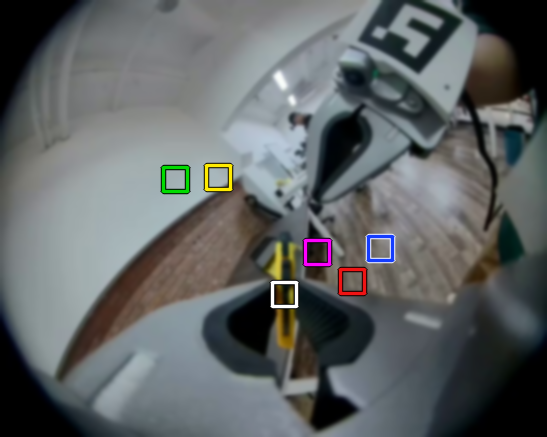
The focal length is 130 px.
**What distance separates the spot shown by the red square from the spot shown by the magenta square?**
The straight-line distance between the spot shown by the red square and the spot shown by the magenta square is 66.7 centimetres.

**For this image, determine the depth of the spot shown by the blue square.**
The spot shown by the blue square sits 102.0 centimetres from the camera.

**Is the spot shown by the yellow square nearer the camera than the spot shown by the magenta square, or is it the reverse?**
Of the spot shown by the yellow square and the spot shown by the magenta square, nearest the camera position is the spot shown by the yellow square.

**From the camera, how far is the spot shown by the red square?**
From the viewpoint of this photo, the spot shown by the red square is 102.0 centimetres away.

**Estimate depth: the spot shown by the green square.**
The distance from the camera to the spot shown by the green square comes out to 100.2 centimetres.

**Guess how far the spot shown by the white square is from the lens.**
The spot shown by the white square has a depth from the camera of 11.1 centimetres.

